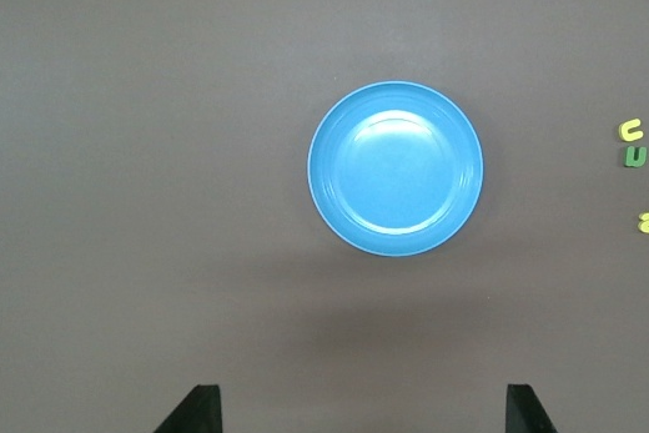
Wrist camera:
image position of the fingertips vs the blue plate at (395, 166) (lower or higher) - lower
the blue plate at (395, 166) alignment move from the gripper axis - right by 9 mm and up by 80 mm
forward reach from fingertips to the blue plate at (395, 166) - 407 mm
